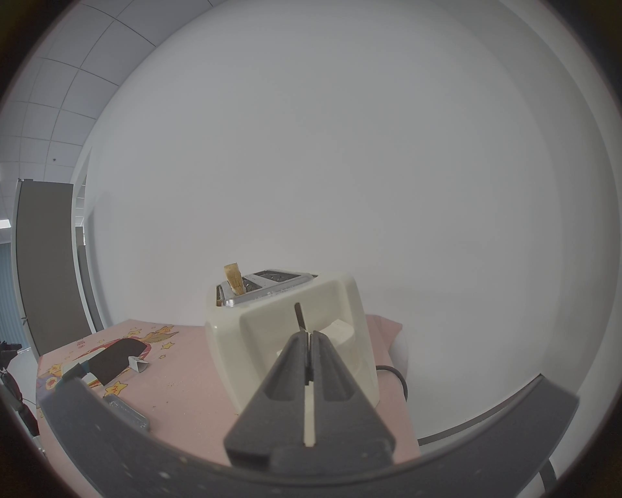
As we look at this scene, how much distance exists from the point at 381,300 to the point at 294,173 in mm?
354

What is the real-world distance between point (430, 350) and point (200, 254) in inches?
26.91

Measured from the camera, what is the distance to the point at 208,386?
19.7cm

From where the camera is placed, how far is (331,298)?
0.12 metres

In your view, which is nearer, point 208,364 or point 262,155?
point 208,364

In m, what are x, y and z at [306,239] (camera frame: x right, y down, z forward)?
(-0.008, -0.019, 0.373)

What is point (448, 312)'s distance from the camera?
319 mm

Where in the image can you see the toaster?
(259, 337)

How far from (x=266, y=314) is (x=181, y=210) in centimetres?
54.1

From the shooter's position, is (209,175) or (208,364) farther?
(209,175)

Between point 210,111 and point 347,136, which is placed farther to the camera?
point 210,111

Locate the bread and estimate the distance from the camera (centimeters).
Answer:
(234,279), 14.0 centimeters

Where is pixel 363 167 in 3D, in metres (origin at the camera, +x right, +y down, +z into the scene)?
(0.116, -0.178, 0.338)

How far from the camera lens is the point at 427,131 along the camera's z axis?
0.30 m

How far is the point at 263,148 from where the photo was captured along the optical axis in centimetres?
38.3

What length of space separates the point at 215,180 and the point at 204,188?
0.05m

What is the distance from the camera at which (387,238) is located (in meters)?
0.34

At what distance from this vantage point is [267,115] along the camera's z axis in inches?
14.72

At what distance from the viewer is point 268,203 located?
0.39 m
